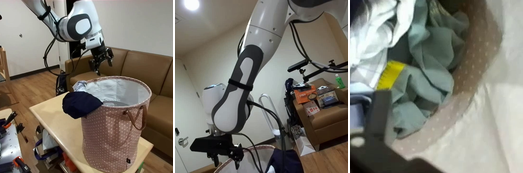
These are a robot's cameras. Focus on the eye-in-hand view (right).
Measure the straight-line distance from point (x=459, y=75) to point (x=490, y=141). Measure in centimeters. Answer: About 12.0 centimetres apart.
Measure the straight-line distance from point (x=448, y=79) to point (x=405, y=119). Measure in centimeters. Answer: About 7.6 centimetres apart.
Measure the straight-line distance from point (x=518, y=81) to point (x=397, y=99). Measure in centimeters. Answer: About 14.8 centimetres apart.
